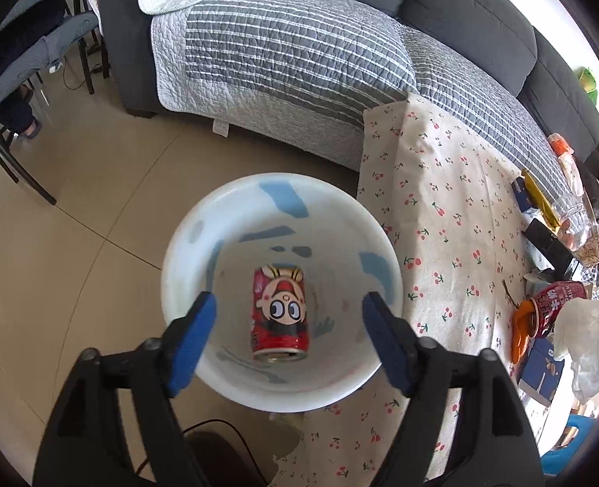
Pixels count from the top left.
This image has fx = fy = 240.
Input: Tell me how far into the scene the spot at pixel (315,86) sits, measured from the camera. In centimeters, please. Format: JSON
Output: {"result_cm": 35.3}
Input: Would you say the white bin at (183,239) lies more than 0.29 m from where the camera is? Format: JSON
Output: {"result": false}
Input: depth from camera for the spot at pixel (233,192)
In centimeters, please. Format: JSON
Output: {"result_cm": 18.2}
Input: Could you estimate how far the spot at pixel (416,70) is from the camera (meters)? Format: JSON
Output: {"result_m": 0.317}
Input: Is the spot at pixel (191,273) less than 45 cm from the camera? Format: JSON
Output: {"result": true}
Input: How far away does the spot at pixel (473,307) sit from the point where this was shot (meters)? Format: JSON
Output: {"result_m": 0.178}
